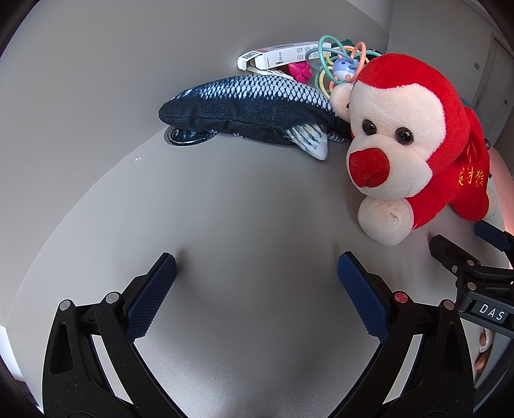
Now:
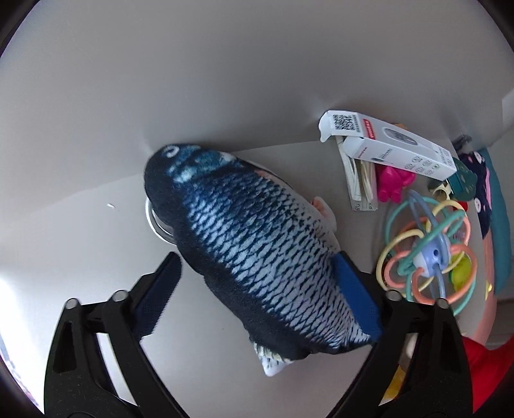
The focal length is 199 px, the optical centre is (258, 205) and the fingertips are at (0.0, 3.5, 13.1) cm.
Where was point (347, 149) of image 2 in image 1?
[260, 66]
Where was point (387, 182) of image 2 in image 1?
[296, 71]
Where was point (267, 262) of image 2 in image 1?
[252, 84]
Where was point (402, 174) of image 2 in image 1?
[301, 64]
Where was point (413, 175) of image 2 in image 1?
[308, 62]
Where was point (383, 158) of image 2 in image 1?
[281, 59]
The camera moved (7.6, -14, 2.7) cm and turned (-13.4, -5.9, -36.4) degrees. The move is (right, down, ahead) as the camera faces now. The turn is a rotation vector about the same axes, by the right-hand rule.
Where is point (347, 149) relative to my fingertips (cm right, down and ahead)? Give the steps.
Match in image 1: (260, 66)
Lens distortion: too large to triangulate
Estimated depth ~ 13.9 cm
Right of the camera ~ 6.9 cm
Down from the camera ~ -4.3 cm
Offset = (right, down, depth) - fingertips = (6.9, -4.3, 13.9) - (0.0, 3.5, 13.1) = (6.9, -7.8, 0.8) cm
Between the fingers? no
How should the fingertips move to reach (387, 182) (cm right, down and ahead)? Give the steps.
Match in image 1: (296, 71)
Lens distortion: too large to triangulate
Estimated depth ~ 14.9 cm
Right of the camera ~ 11.5 cm
Down from the camera ~ -2.1 cm
Offset = (right, down, depth) - fingertips = (11.5, -2.1, 14.9) - (0.0, 3.5, 13.1) = (11.5, -5.6, 1.8) cm
Between the fingers? no
